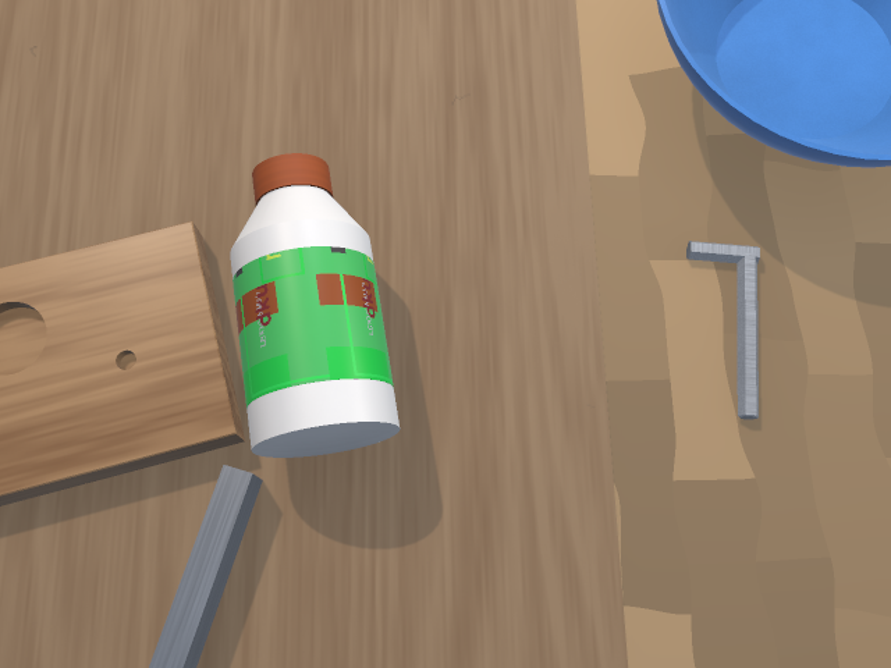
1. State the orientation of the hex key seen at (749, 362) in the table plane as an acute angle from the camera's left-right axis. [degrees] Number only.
85
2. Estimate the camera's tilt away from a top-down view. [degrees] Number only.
17
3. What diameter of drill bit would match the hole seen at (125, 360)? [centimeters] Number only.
0.8
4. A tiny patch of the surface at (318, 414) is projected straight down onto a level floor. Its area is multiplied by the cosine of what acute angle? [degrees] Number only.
2
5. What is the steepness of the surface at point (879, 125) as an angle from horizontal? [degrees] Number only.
45
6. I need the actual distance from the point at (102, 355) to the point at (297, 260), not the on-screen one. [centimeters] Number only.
9.0
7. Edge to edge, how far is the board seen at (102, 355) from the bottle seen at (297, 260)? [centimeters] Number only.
0.9
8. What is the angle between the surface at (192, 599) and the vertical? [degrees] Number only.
90
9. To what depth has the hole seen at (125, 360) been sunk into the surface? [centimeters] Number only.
0.5
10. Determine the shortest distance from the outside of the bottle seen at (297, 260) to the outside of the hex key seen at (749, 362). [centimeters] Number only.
12.8
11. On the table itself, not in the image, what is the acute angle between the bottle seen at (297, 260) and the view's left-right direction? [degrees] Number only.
80
